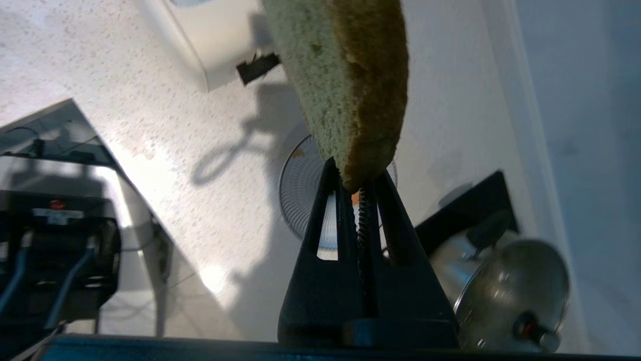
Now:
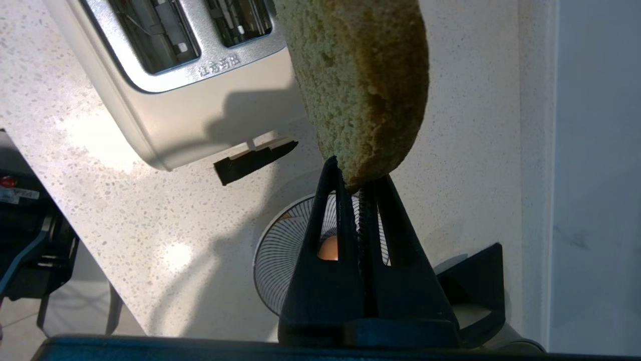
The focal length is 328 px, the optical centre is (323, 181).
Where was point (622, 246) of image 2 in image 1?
[607, 140]
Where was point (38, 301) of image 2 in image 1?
[90, 321]
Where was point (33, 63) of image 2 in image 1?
[89, 43]
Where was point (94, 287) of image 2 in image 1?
[140, 296]
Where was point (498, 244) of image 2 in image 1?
[499, 173]
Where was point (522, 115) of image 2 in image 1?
[493, 46]
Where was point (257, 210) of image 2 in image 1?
[275, 152]
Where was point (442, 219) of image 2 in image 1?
[441, 151]
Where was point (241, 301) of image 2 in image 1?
[273, 237]
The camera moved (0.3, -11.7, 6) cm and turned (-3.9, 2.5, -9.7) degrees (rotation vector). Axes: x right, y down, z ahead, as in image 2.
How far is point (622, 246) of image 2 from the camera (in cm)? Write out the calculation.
In image 1: (607, 140)
Lens distortion: small
Without the rotation = (607, 140) rotated by (3.9, -2.5, 9.7) degrees = (589, 165)
Parallax in y = 165 − 246 = -81 px
Pixels from centre = 165 − 181 = -16 px
Depth = (focal length × move down − pixels from centre × move ahead) / parallax = (328 × (-11.7) − (-16) × 6) / (-81) = (-3837.6 − (-96)) / (-81) = -3741.6 / (-81) = 46.2 cm
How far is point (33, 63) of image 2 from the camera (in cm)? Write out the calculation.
In image 1: (89, 43)
Lens distortion: small
Without the rotation = (89, 43) rotated by (3.9, -2.5, 9.7) degrees = (88, -31)
Parallax in y = -31 − 63 = -94 px
Pixels from centre = -31 − 181 = -212 px
Depth = (focal length × move down − pixels from centre × move ahead) / parallax = (328 × (-11.7) − (-212) × 6) / (-94) = (-3837.6 − (-1272)) / (-94) = -2565.6 / (-94) = 27.3 cm
